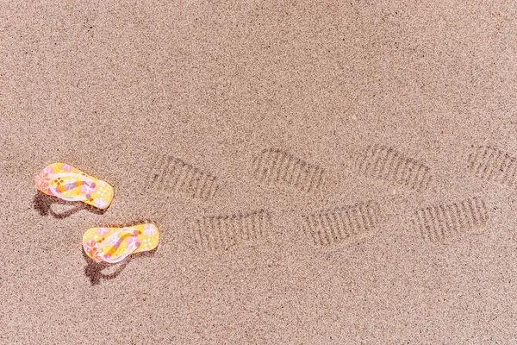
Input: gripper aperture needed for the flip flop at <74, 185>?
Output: Maybe 10cm.
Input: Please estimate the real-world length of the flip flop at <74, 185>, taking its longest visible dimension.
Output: It's about 24cm long.
